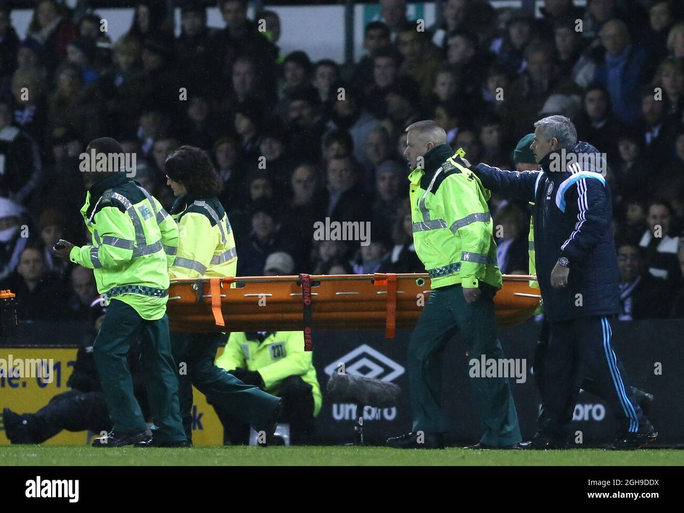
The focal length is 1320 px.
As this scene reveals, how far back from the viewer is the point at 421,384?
8.01 meters

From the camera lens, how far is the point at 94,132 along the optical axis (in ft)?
43.8

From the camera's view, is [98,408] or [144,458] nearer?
[144,458]

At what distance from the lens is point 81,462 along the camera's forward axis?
6.97m

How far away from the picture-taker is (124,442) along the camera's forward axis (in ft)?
26.9

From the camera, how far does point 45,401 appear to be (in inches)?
415

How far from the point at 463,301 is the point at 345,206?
4369 mm

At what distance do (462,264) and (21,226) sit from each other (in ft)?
21.0

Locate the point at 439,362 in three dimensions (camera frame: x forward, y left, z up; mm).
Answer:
(8102, -598, -653)

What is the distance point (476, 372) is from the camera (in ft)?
25.7

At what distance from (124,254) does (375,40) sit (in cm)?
556

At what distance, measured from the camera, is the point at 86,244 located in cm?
1301

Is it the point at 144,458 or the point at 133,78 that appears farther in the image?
the point at 133,78

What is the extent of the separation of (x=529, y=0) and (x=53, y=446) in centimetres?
656

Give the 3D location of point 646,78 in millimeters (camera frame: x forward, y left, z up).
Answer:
(12039, -2783, 1627)

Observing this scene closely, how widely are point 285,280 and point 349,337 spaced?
1893 millimetres

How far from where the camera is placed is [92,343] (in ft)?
33.5

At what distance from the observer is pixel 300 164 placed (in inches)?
495

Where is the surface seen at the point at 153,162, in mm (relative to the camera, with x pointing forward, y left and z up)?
(13023, 1859, 931)

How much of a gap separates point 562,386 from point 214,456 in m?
2.15
